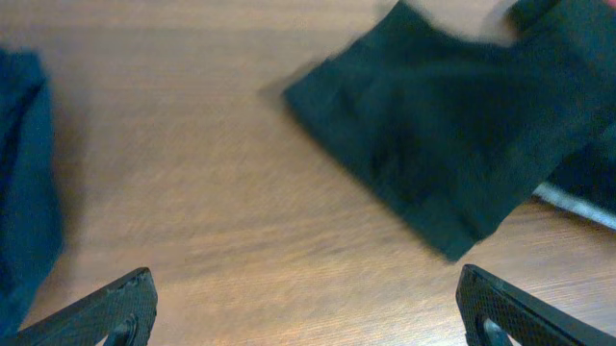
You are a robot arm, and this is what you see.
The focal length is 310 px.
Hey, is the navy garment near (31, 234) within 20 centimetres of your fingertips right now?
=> No.
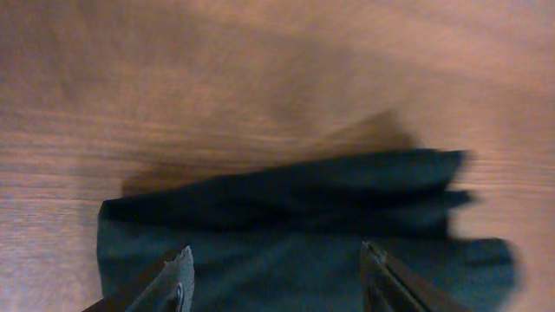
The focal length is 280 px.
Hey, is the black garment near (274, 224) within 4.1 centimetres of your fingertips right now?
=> No.
